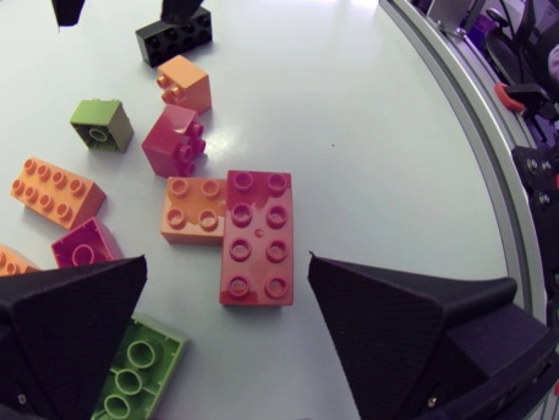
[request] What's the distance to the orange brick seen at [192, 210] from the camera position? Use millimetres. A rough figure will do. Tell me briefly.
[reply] Around 131 millimeters.
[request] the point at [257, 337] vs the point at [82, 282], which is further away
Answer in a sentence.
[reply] The point at [257, 337] lies farther out.
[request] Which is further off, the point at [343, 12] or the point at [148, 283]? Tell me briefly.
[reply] The point at [343, 12], I'd say.
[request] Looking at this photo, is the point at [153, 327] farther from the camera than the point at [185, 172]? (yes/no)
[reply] no
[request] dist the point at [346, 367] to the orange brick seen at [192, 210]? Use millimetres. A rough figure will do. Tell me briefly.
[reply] Around 99 millimeters.
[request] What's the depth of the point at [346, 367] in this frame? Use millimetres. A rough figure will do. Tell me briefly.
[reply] 83 millimeters, roughly.
